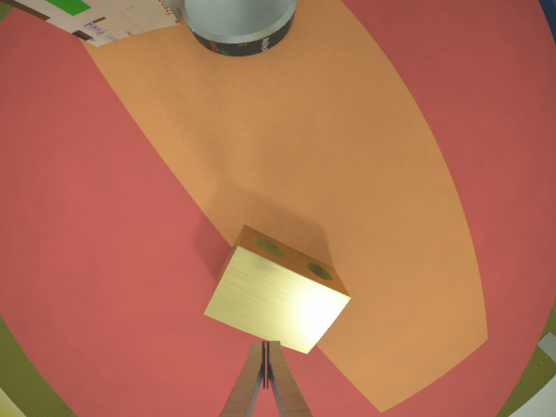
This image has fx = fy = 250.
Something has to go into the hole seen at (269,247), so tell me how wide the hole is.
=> 2.5 cm
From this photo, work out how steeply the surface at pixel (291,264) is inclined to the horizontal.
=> 89°
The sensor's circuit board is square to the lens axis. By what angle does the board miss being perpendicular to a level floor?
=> 77°
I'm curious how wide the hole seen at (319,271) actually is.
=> 2.5 cm
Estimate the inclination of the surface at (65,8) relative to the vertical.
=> 0°
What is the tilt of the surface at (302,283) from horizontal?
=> 0°
